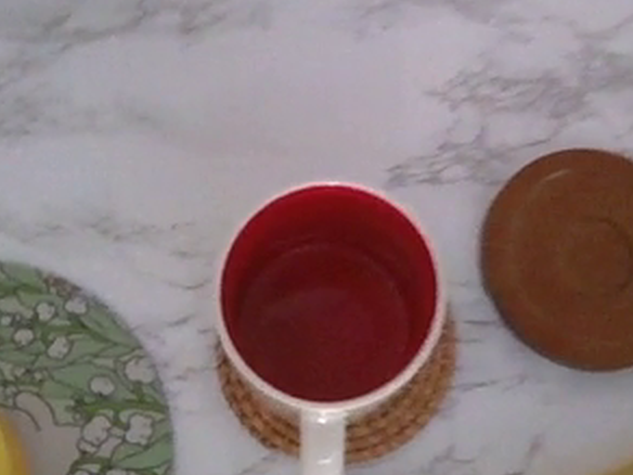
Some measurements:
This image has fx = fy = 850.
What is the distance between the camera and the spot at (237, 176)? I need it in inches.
about 16.3 inches
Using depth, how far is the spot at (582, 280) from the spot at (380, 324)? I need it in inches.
about 3.9 inches
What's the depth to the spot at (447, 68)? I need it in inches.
about 17.1 inches
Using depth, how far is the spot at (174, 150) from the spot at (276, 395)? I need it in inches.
about 6.4 inches
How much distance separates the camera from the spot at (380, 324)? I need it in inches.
about 15.2 inches
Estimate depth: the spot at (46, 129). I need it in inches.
about 16.5 inches
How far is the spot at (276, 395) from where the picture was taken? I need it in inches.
about 11.7 inches
